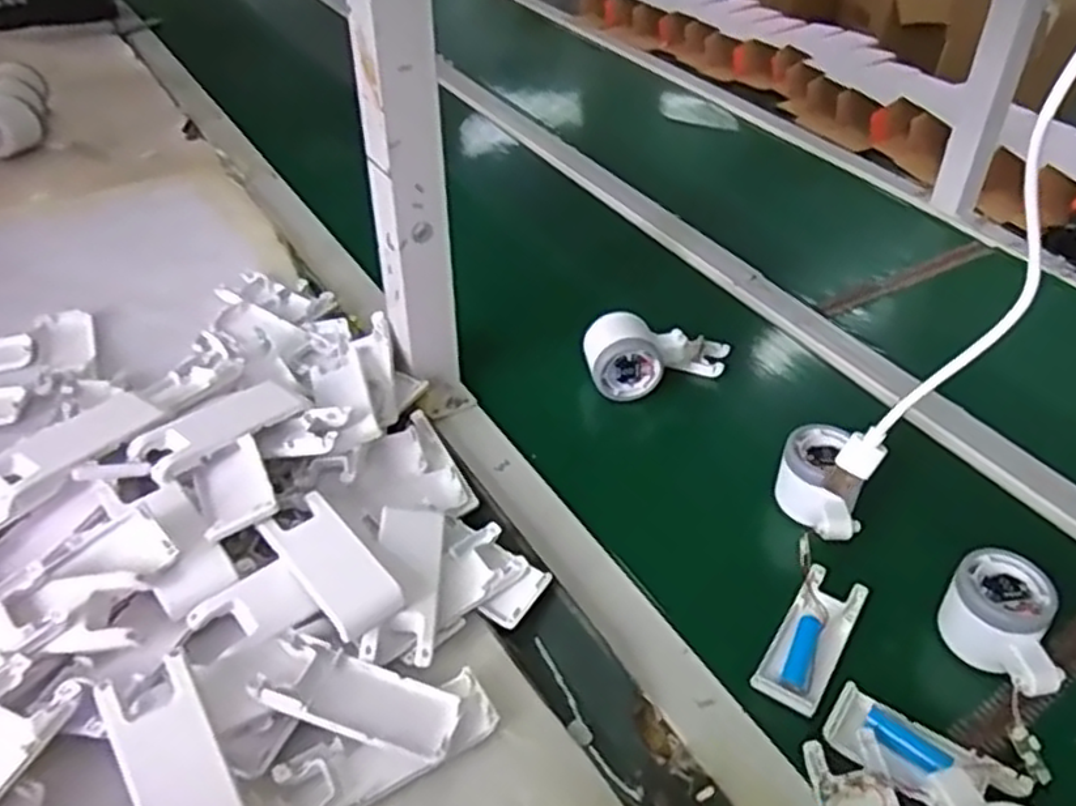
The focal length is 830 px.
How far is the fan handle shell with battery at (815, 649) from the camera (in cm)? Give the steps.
Edge pixels: (855, 583), (792, 710)
Real span ≈ 8.7 cm
Apparent span = sqrt((855 - 792)^2 + (710 - 583)^2) = 142 px
Distance from the camera = focal length * real span / apparent span = 830 * 8.7 / 142 = 50.9 cm
